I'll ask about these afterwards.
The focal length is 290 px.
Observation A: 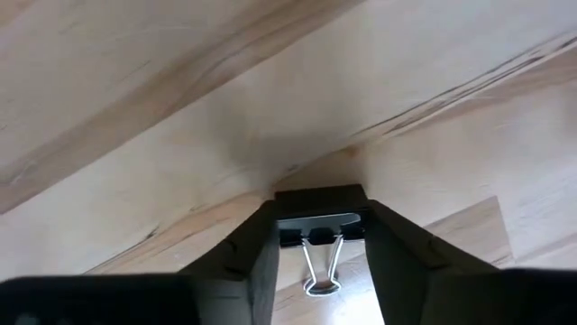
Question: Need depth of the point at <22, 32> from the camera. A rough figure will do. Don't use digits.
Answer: three inches

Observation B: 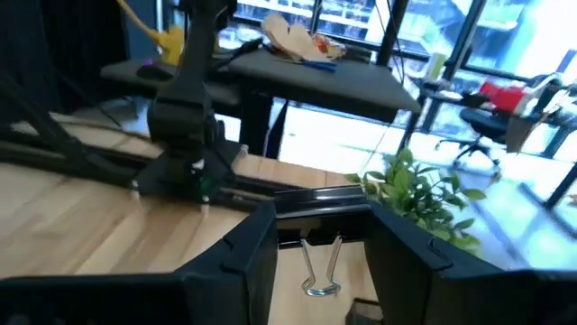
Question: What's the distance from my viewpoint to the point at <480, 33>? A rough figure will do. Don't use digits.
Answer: one hundred fifteen inches

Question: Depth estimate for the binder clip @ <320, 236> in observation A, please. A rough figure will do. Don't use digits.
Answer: four inches

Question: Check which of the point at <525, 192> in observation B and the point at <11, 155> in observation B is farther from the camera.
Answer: the point at <525, 192> in observation B

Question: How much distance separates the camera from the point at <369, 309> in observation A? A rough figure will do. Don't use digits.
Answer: five inches

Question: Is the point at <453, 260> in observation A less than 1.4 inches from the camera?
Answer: no

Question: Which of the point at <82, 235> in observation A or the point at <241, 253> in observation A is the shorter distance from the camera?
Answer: the point at <241, 253> in observation A

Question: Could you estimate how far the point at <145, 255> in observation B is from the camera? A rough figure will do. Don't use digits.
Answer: fourteen inches

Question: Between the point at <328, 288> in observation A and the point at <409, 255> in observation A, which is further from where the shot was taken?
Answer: the point at <328, 288> in observation A

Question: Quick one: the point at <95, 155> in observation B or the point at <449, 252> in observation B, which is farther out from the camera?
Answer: the point at <95, 155> in observation B

